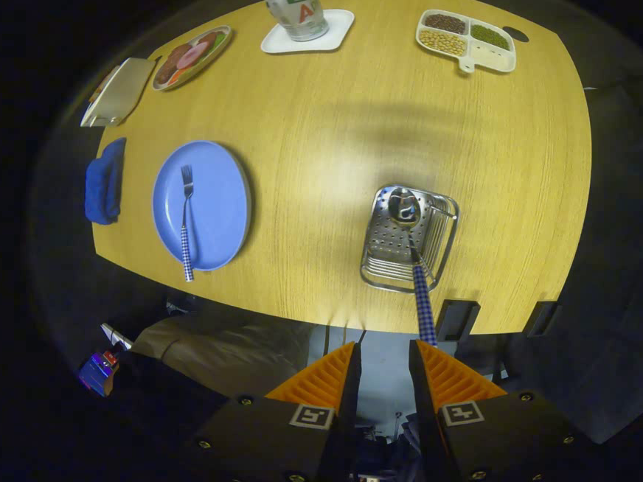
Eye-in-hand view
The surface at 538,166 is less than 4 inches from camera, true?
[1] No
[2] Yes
[1]
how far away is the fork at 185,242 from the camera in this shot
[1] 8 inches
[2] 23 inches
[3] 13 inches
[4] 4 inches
[3]
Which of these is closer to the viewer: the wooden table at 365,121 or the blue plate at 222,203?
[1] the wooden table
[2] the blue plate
[1]
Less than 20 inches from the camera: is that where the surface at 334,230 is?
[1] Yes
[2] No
[1]
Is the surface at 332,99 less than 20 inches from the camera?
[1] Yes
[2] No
[1]
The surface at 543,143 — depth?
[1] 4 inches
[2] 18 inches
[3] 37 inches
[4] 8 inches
[4]
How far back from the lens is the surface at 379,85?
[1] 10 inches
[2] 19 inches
[1]
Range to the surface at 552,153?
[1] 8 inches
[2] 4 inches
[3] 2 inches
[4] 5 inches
[1]
